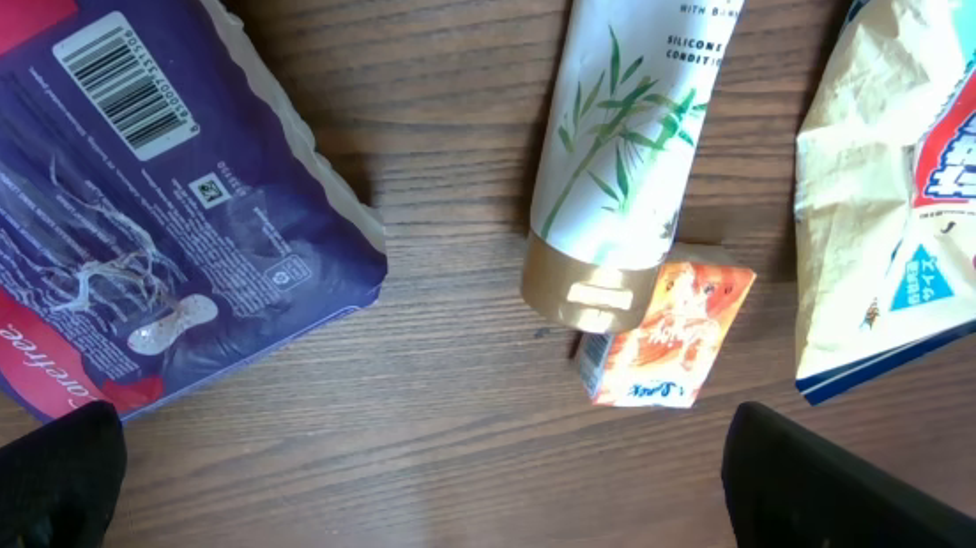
[request] At what distance from the camera does the orange carton appear (metres)?
[reply] 0.246 m
[request] At what distance from the camera does the barcode near (105, 59) appear (metres)?
[reply] 0.132 m
[request] Any idea how wide the barcode near (105, 59) is (metres)?
[reply] 0.018 m
